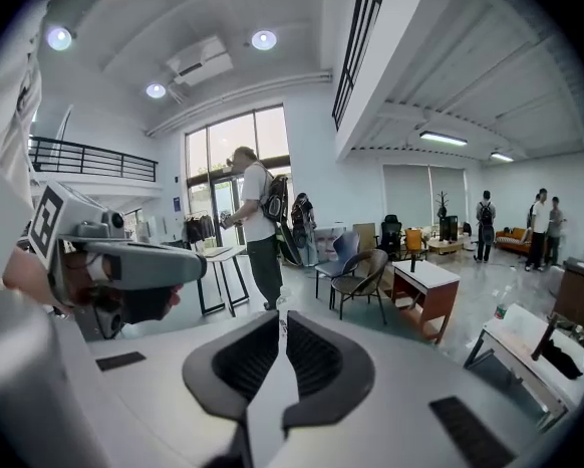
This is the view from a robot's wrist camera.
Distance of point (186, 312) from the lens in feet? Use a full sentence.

Point (186, 312) is at a depth of 5.5 ft.

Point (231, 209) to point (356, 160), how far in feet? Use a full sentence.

Going straight from point (231, 209) to point (356, 160) covers 12.7 ft.

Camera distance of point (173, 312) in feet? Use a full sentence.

In this image, the depth of point (173, 312) is roughly 5.4 ft.

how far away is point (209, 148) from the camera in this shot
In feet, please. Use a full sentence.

The camera is separated from point (209, 148) by 13.9 ft.

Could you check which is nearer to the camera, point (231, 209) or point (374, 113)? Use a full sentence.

The nearer to the camera, of point (231, 209) and point (374, 113), is point (374, 113).

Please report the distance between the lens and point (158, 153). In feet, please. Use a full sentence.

As far as I can tell, point (158, 153) is 13.4 ft from the camera.

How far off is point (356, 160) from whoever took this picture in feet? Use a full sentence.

Looking through the camera, point (356, 160) is about 12.0 ft away.

